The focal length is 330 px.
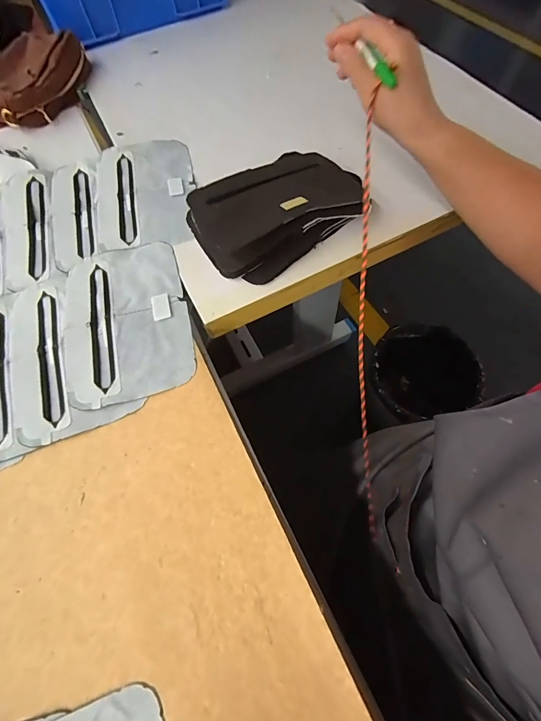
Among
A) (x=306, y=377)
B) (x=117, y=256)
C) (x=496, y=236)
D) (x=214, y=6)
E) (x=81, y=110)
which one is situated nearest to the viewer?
(x=496, y=236)

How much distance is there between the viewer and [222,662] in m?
0.238

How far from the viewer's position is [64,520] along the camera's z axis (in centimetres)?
28.6

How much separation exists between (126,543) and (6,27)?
3.454 feet

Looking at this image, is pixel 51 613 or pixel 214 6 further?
pixel 214 6

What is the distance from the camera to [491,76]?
1.947m

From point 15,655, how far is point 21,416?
18.8cm

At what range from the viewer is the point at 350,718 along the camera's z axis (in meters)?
0.220

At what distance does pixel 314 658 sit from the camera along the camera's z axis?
234 millimetres

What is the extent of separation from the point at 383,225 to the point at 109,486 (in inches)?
16.00

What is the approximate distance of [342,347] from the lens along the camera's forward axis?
43.48 inches

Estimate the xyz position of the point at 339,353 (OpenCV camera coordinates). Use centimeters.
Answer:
(22.9, -2.4, 110.8)

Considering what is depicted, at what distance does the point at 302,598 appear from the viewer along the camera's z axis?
0.249 meters

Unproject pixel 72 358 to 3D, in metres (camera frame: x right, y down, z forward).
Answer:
(-0.204, -0.003, 0.344)

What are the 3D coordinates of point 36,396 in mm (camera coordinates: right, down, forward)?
(-232, 36, 331)

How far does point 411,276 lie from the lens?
939 mm

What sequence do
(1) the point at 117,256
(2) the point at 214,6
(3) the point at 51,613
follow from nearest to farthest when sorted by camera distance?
(3) the point at 51,613 < (1) the point at 117,256 < (2) the point at 214,6

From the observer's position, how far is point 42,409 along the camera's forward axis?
1.071 feet

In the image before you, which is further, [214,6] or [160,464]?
[214,6]

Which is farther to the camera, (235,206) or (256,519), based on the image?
(235,206)

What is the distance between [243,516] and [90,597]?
0.134m

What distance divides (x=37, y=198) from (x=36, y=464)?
13.85 inches

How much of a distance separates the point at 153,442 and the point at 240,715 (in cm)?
20.4
